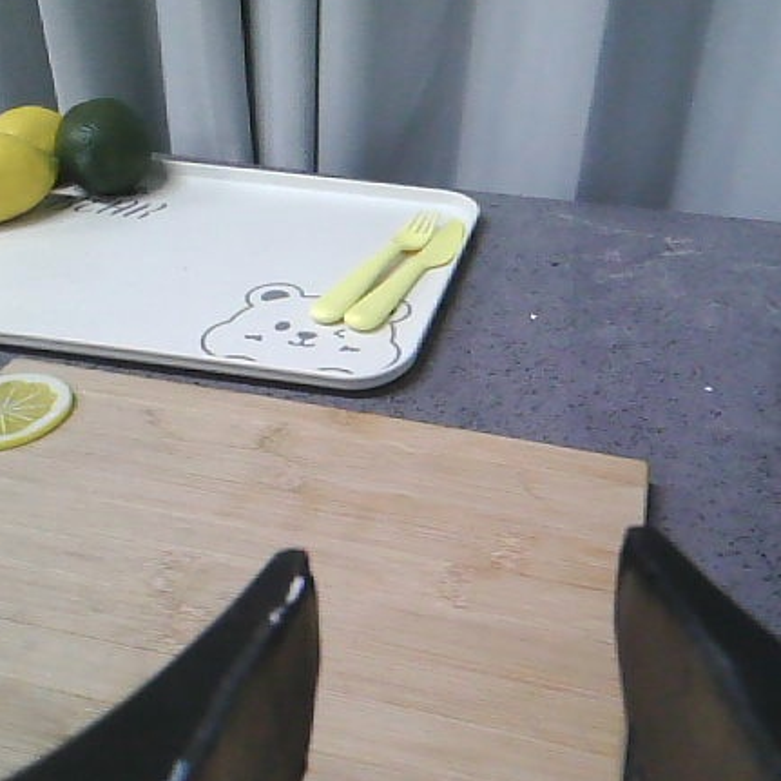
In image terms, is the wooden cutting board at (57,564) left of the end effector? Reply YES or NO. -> YES
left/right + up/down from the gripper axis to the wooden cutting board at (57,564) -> left by 15.8 cm and down by 12.4 cm
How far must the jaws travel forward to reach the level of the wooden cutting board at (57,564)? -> 19.8 cm
